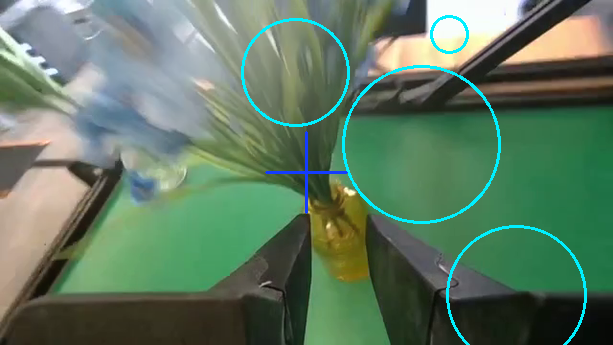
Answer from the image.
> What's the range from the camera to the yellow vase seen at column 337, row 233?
~25.1cm
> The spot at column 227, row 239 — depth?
~40.1cm
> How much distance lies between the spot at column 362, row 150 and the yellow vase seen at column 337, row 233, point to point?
~19.9cm
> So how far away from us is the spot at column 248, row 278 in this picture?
~6.3cm
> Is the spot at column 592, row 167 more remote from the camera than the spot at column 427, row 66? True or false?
false
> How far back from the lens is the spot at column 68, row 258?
~45.0cm
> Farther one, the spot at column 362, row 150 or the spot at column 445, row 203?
the spot at column 362, row 150
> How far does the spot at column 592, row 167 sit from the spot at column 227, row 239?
~42.9cm
